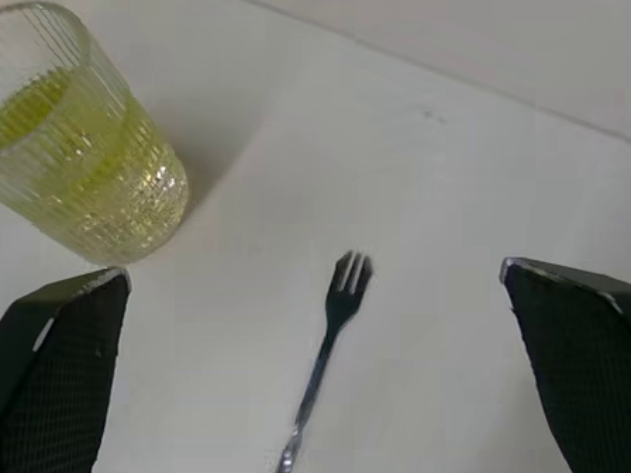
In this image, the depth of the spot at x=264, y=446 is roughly 213 mm.
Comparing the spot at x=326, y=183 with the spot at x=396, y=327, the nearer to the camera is the spot at x=396, y=327.
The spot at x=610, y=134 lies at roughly 252 mm from the camera.
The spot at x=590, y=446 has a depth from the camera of 82 mm.
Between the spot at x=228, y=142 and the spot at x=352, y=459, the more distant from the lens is the spot at x=228, y=142.
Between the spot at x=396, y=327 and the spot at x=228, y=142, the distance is 124 mm.
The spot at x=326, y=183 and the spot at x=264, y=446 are 119 mm apart.
